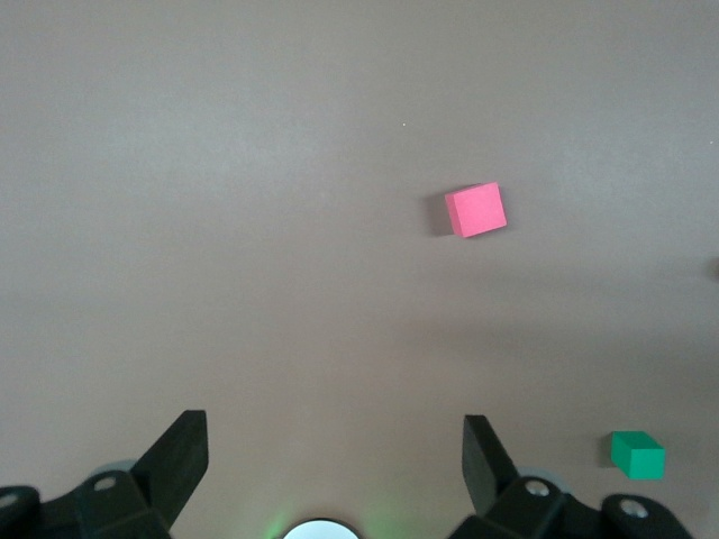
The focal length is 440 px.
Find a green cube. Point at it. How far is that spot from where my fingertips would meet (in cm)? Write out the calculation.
Where the fingertips would meet: pixel (335, 438), depth ≈ 16.4 cm
Green cube: pixel (637, 455), depth ≈ 63.4 cm
Forward = object depth - fingertip depth = 63.4 - 16.4 = 47.0 cm
Right of the fingertips ≈ 41.4 cm
Down from the fingertips ≈ 20.4 cm
Distance = sqrt(forward^2 + right^2 + down^2) = sqrt(47.0^2 + 41.4^2 + 20.4^2) = 65.9 cm
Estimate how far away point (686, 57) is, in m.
0.59
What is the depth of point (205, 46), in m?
0.59
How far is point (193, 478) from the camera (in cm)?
14.0
